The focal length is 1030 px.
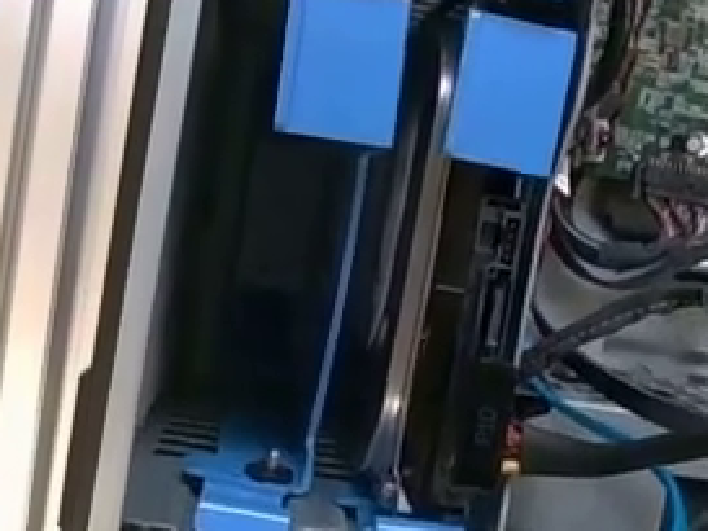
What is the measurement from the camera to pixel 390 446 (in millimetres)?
192

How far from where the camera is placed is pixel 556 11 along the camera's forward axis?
18.2cm

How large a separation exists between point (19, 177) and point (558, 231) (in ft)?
0.549

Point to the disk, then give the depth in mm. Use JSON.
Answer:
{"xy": [460, 301], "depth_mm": 188}

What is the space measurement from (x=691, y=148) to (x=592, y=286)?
0.177 ft

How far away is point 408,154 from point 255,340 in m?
0.142

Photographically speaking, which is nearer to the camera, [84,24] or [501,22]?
[501,22]

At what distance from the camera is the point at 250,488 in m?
0.203

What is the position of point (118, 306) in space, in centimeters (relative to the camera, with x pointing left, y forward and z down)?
(3.7, 16.6, 0.7)

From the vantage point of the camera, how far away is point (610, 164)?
1.062ft

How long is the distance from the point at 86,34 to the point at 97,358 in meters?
0.183

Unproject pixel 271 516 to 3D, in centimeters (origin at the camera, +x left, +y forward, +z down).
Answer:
(1.4, 17.7, 4.3)

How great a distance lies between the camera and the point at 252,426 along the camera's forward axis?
10.18 inches

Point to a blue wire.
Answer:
[672,516]

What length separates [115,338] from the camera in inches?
6.52

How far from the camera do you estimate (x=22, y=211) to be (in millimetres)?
323

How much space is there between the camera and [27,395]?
32.4cm

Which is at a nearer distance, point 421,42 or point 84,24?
point 421,42

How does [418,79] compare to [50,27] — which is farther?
[50,27]
